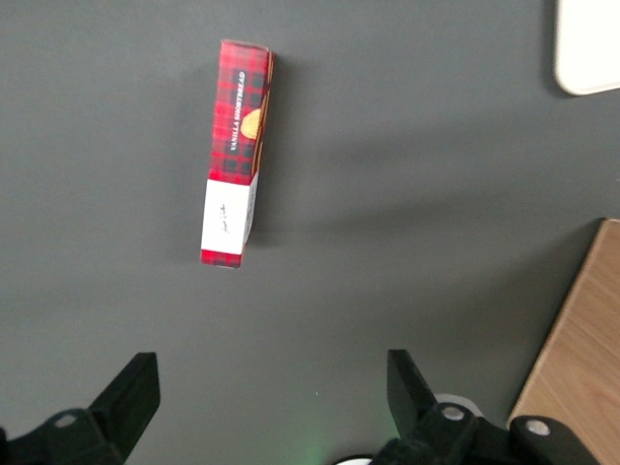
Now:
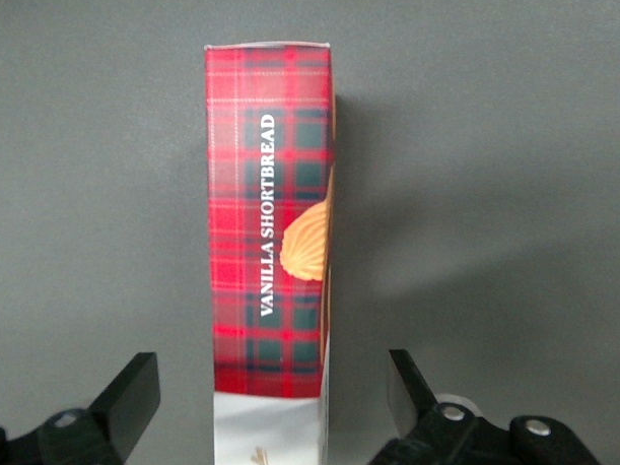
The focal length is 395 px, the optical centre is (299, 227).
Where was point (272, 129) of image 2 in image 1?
[243, 78]
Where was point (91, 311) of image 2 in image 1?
[126, 153]
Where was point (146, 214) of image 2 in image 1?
[165, 102]
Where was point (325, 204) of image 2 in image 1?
[259, 111]
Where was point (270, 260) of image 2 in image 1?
[237, 128]
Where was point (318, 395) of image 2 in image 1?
[249, 184]
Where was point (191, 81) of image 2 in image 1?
[198, 30]
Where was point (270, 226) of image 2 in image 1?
[238, 115]
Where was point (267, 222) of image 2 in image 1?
[237, 114]
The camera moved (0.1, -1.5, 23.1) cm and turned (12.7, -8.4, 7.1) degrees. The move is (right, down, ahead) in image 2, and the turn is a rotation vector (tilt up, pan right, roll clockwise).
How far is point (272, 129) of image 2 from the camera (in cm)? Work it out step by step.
Same point in image 1: (243, 78)
Lens distortion: small
Without the rotation = (243, 78) rotated by (-12.7, 8.4, -7.1) degrees = (291, 177)
Disparity in y = 177 - 129 = 48 px
Pixels from centre = 177 - 227 = -50 px
Depth = (focal length × move down - pixels from centre × move ahead) / disparity = (395 × (-1.5) - (-50) × 23.1) / 48 = (-592.5 - (-1155)) / 48 = 562.5 / 48 = 11.7 cm
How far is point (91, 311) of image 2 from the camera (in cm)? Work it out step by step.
Same point in image 1: (126, 153)
Lens distortion: small
Without the rotation = (126, 153) rotated by (-12.7, 8.4, -7.1) degrees = (191, 260)
Disparity in x = 191 - 91 = 100 px
Pixels from centre = 191 - 299 = -108 px
Depth = (focal length × move right - pixels from centre × move ahead) / disparity = (395 × 0.1 - (-108) × 23.1) / 100 = (39.5 - (-2494.8)) / 100 = 2534.3 / 100 = 25.3 cm
